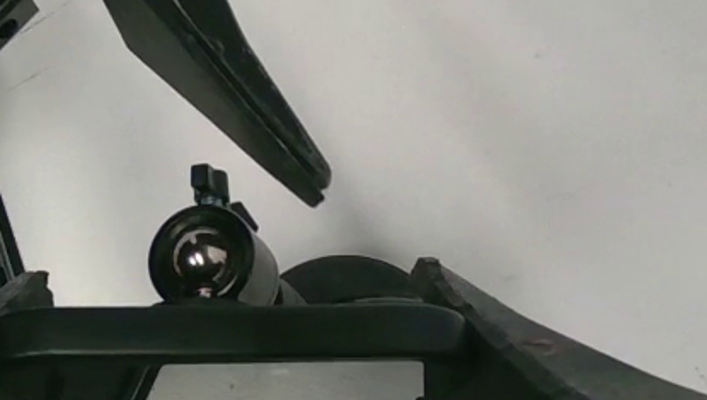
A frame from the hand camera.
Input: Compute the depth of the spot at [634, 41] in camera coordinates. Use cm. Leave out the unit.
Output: 39.7
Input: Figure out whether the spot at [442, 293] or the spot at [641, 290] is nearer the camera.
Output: spot at [442, 293]
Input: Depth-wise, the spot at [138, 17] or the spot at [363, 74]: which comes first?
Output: spot at [138, 17]
